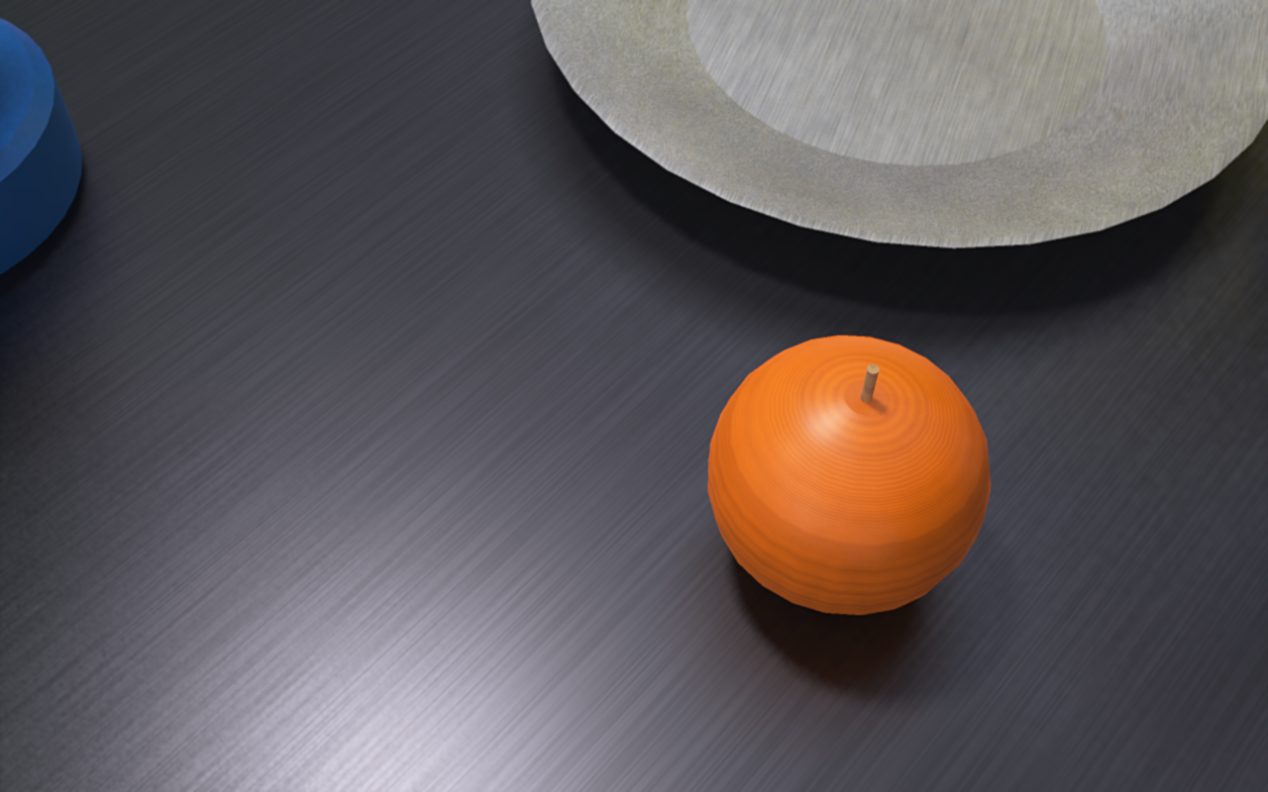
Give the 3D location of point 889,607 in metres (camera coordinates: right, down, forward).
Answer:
(0.057, 0.047, 0.326)

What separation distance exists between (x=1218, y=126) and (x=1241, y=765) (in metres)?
0.19

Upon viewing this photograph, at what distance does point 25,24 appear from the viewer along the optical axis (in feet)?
1.54

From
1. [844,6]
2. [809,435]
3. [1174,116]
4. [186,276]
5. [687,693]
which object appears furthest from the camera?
[844,6]

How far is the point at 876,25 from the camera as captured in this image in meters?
0.47

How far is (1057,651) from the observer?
343 millimetres

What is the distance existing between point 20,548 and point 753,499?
17.9cm

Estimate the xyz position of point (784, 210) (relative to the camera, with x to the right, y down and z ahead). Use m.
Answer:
(0.041, -0.050, 0.395)

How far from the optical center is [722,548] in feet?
1.18

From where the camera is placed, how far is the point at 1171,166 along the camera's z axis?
0.41m

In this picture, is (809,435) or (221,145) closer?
(809,435)

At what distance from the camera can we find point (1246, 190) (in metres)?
0.43

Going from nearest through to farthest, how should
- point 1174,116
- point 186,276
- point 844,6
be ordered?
1. point 186,276
2. point 1174,116
3. point 844,6

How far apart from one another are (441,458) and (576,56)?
135mm

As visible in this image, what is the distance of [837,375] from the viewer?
0.32 m

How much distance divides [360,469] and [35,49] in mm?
160

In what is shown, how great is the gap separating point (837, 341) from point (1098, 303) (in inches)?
4.55

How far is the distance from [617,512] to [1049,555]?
0.11 meters

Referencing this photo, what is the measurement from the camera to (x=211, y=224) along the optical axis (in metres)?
0.42

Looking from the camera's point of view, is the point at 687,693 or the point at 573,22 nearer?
the point at 687,693

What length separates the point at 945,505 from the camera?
12.21 inches

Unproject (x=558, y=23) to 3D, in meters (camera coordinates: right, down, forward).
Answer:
(-0.023, -0.112, 0.441)

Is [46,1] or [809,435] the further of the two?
[46,1]
